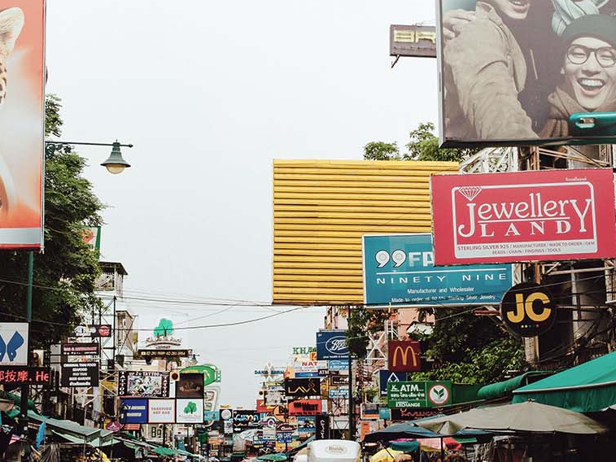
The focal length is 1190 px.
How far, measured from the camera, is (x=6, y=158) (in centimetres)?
1825

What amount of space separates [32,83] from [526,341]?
18749mm

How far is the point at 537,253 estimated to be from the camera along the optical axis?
53.9 feet

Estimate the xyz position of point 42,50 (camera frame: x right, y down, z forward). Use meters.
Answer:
(-4.17, -2.83, 18.63)

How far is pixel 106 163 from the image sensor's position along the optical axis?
2870 cm

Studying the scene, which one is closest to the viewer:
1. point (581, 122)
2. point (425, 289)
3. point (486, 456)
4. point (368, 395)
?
point (581, 122)

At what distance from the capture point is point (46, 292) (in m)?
37.7

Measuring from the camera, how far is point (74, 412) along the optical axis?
207ft

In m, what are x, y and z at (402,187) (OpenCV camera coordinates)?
(2.11, -0.97, 26.96)

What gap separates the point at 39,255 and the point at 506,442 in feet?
53.9

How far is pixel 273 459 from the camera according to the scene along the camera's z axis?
7201cm

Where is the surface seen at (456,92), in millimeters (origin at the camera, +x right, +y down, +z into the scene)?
(1985, -1850, 16172)

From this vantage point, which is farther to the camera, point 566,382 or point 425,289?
point 425,289

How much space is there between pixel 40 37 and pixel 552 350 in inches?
706

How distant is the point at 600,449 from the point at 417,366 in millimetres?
14567

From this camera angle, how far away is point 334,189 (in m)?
26.1

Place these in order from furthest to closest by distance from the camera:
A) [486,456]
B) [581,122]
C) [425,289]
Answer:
1. [486,456]
2. [425,289]
3. [581,122]

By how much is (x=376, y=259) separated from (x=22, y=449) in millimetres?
12550

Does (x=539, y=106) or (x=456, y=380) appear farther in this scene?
(x=456, y=380)

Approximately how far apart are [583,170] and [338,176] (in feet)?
33.6

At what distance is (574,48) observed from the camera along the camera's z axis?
16.2 metres

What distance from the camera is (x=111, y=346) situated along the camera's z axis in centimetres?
7359
